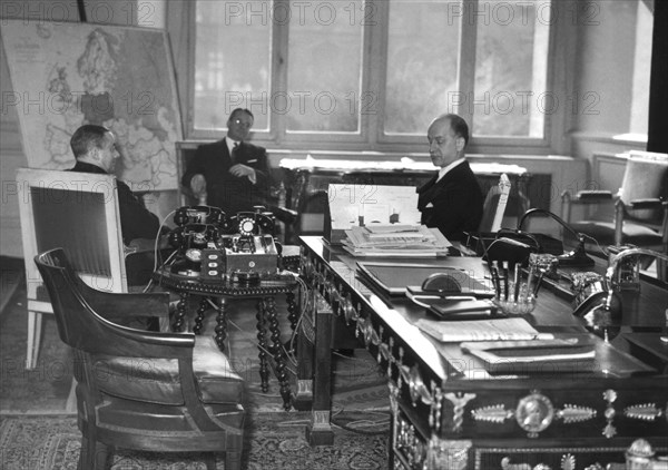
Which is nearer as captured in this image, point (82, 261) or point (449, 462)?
point (449, 462)

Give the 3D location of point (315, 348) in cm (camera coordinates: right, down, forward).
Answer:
(-8, 48, 421)

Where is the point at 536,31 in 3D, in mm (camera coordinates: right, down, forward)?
(1947, -1958, 9484)

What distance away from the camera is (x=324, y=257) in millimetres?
3951

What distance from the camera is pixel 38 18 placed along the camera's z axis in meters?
7.30

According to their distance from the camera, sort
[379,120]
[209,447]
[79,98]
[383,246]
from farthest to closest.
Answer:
[379,120], [79,98], [383,246], [209,447]

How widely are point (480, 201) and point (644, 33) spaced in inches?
165

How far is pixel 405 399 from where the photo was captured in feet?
8.25

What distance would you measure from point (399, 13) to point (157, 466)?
6.14 meters

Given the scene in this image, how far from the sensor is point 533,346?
7.68 feet

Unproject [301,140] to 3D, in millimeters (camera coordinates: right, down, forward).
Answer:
(-300, -860, 9000)

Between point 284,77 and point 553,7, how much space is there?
2705mm

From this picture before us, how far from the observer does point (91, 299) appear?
3607mm

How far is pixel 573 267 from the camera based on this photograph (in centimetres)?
365

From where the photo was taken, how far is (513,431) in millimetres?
2205

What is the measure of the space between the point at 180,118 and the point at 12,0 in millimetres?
1632

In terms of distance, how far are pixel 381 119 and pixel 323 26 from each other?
1.01 metres

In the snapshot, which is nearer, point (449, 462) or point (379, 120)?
point (449, 462)

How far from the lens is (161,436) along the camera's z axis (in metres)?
3.04

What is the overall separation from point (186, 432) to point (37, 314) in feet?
7.95

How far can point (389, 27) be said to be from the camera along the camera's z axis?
29.8 feet

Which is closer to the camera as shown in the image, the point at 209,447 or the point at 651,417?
the point at 651,417

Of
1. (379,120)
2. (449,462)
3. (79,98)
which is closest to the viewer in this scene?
(449,462)
